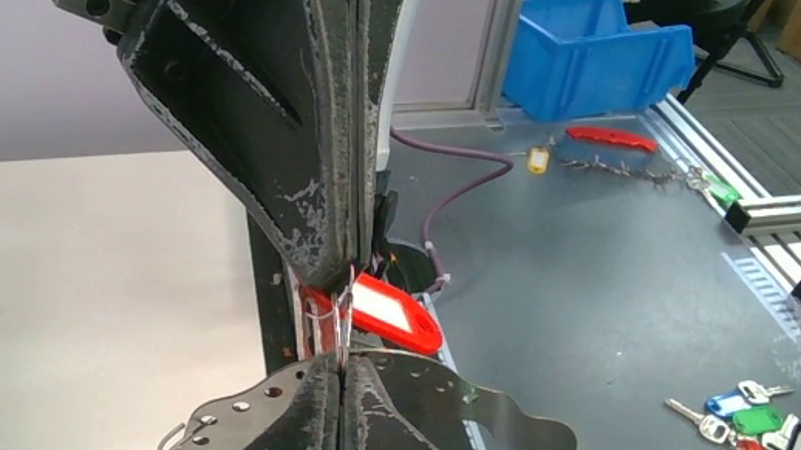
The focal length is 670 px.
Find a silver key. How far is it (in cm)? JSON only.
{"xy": [753, 390], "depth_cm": 58.0}
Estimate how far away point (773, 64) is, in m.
2.94
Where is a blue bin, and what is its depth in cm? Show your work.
Position in the image: (589, 68)
Opposite edges: (509, 63), (691, 41)
Span in pixels = sqrt((691 - 509)**2 + (63 - 41)**2) = 183 px
True span ~ 23.5 cm
Depth = focal length * true span / span in pixels = 670 * 23.5 / 183 = 86.0 cm
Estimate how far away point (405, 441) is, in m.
0.10
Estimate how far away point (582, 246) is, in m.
0.71
